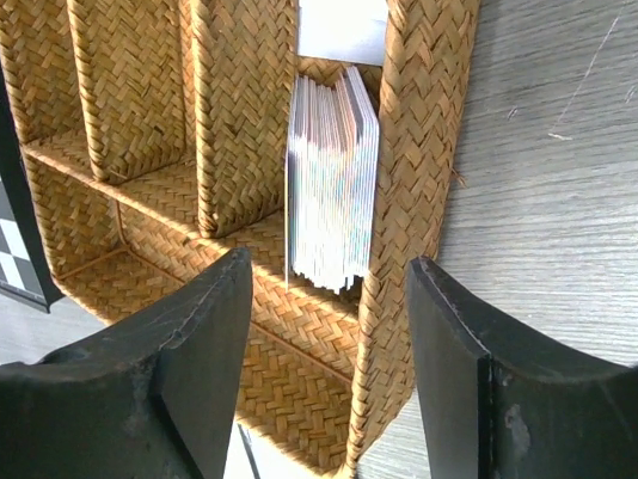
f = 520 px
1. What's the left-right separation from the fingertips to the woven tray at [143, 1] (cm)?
My estimate is 9.6 centimeters left.
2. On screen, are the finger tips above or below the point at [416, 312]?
The finger tips appear above the point at [416, 312] in the picture.
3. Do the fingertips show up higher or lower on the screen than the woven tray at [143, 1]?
In the 2D image, the fingertips appear lower than the woven tray at [143, 1].
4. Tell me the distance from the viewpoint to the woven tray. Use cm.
Looks like 26.0 centimeters.
